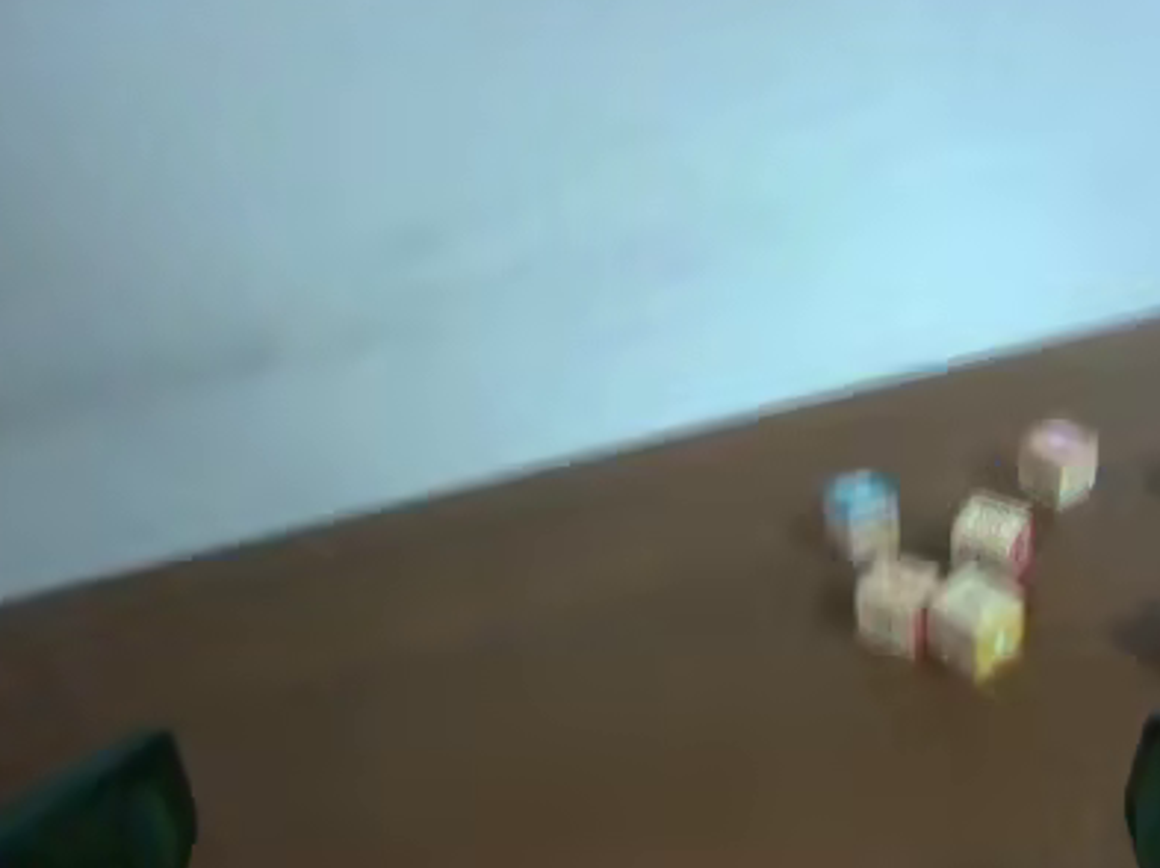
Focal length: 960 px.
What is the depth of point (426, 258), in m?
0.572
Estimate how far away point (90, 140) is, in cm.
50.9
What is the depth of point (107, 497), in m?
0.609
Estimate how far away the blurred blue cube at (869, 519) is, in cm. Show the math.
True span ~ 3.9 cm
Edge pixels: (824, 519), (898, 519)
Span in the image = 898 - 824 = 74 px
Distance = focal length * true span / span in the image = 960 * 3.9 / 74 = 50.6 cm
